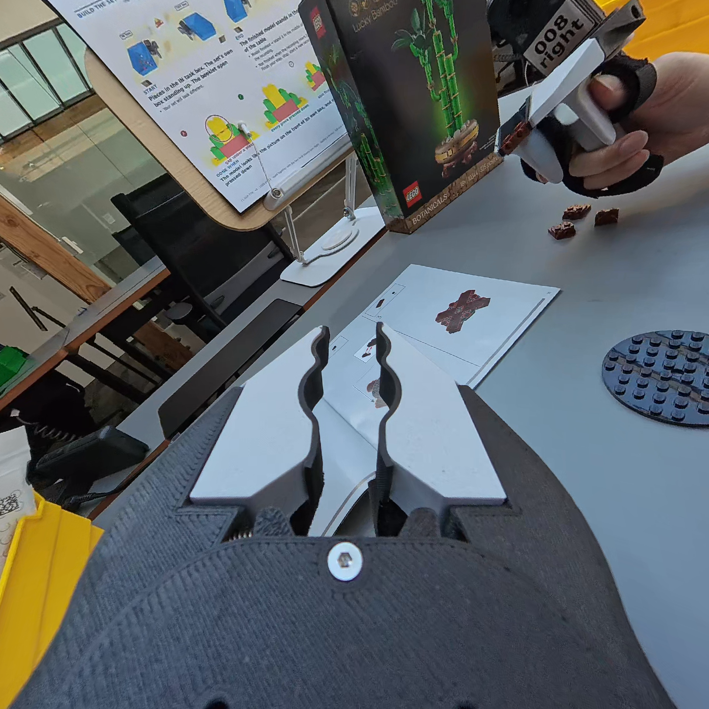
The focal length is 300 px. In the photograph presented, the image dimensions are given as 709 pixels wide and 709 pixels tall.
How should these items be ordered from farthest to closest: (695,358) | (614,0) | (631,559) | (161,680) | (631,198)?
1. (614,0)
2. (631,198)
3. (695,358)
4. (631,559)
5. (161,680)

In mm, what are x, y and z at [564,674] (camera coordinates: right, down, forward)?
(28, 42, 39)

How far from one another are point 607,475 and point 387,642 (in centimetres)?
16.8

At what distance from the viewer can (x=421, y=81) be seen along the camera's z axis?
1.135 ft

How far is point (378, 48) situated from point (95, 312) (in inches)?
69.60

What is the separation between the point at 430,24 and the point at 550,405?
0.417m

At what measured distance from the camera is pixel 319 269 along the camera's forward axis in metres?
0.506

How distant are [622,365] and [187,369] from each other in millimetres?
549

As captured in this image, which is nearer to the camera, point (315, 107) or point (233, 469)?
point (233, 469)

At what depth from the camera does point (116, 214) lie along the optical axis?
3.206 m

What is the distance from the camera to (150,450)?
38.6 centimetres

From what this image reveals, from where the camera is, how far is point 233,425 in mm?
82

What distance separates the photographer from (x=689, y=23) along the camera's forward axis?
0.338 meters

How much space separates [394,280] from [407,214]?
11.6cm

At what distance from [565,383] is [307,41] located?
1.683ft

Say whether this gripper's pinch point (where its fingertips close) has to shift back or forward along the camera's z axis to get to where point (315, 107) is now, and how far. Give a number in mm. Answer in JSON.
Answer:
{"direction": "forward", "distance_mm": 246}

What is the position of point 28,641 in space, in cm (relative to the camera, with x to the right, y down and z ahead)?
(-16.6, 14.6, 15.2)

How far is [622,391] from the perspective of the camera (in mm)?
171

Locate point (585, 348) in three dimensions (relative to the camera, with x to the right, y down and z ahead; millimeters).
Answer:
(157, -4, 202)

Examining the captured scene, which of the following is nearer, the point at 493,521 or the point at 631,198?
the point at 493,521

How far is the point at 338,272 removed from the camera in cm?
47.5

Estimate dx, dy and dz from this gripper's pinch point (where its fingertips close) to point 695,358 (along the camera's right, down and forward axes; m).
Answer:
(0.189, 0.016, 0.012)

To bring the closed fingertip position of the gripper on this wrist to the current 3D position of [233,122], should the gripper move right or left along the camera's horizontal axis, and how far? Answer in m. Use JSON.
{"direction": "left", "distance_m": 0.146}

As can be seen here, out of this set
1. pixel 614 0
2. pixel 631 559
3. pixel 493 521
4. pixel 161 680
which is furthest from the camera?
pixel 614 0

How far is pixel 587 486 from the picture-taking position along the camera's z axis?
153 millimetres

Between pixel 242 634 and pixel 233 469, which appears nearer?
pixel 242 634

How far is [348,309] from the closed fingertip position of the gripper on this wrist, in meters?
0.233
